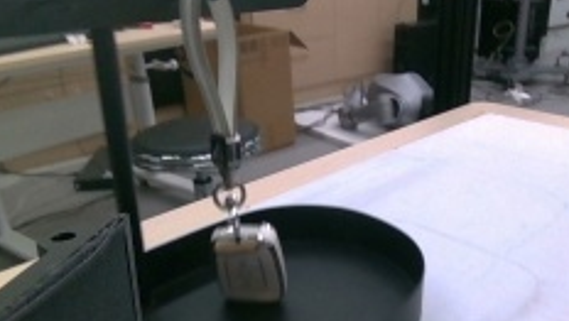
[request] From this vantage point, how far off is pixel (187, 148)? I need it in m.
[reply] 1.222 m
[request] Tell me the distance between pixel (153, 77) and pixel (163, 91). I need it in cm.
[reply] 7.7 cm
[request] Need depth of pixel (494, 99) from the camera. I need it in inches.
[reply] 122.4 in
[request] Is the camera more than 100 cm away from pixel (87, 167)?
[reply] yes
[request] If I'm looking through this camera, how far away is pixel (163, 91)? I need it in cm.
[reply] 251.9 cm
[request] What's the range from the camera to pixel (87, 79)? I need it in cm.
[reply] 196.8 cm
